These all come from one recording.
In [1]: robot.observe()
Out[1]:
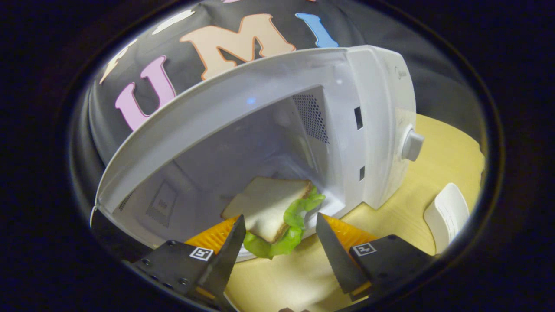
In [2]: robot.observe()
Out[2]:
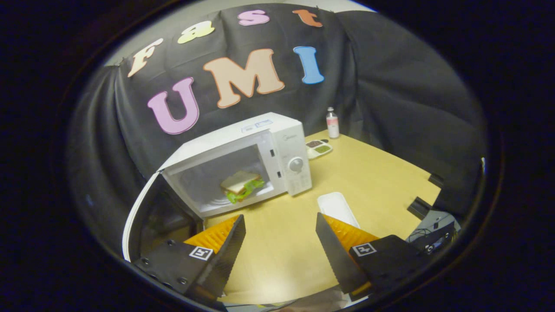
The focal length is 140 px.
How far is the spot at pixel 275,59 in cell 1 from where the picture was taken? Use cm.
6.5 cm or so.
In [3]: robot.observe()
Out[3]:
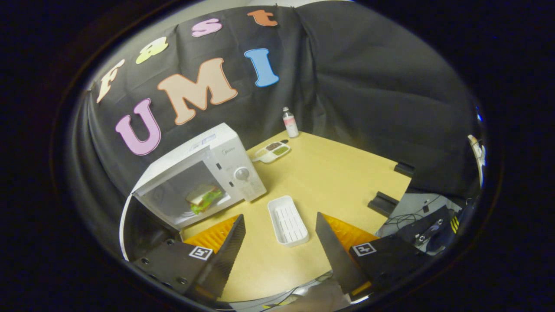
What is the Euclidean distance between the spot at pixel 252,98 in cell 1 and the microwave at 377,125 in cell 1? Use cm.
It's about 10.8 cm.
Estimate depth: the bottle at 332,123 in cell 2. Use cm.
Somewhere near 64.4 cm.
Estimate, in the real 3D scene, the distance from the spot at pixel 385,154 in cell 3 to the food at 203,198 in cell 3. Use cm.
Around 106.4 cm.
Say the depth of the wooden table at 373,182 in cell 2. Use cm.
It's 37.7 cm away.
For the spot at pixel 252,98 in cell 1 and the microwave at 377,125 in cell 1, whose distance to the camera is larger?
The microwave at 377,125 in cell 1, I'd say.
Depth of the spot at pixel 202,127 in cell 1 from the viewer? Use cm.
About 7.7 cm.
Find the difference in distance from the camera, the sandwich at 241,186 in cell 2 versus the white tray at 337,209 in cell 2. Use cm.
The gap is 9.5 cm.
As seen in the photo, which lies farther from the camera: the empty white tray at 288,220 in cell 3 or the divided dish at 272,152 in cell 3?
The divided dish is more distant.
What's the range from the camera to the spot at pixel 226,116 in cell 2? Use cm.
I'd estimate 61.9 cm.
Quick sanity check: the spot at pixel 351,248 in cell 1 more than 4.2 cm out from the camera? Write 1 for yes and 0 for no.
1
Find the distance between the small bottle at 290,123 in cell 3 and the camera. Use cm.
That's 67.9 cm.
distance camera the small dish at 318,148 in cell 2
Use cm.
Depth: 62.6 cm.
